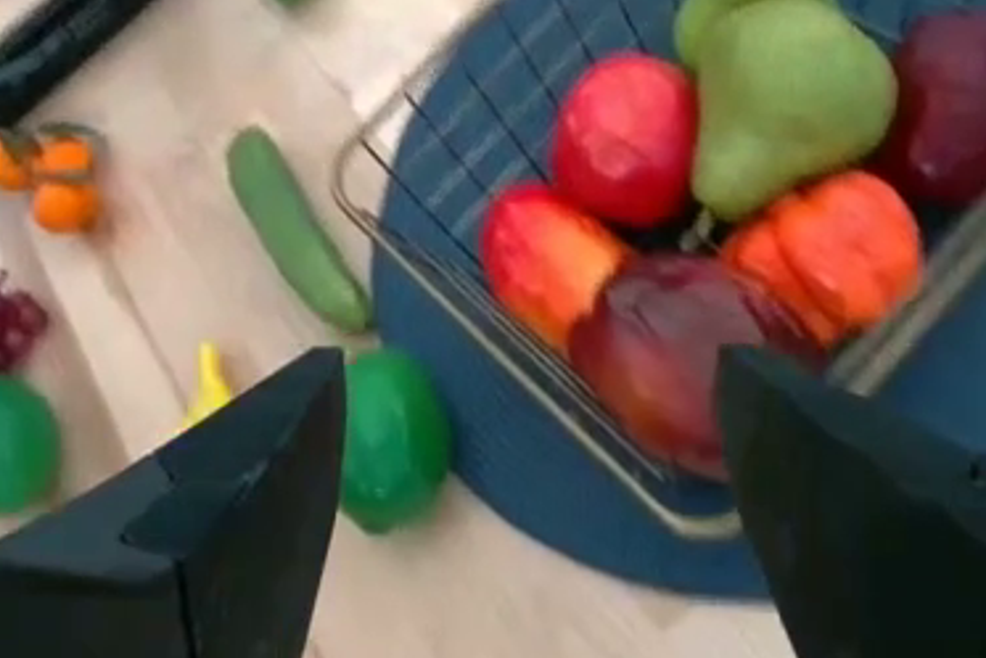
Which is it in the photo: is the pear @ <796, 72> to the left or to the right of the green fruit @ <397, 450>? right
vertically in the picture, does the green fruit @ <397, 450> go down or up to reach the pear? up
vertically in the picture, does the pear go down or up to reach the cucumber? down
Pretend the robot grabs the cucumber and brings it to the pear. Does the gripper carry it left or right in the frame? right
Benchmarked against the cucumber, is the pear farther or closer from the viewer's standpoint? closer
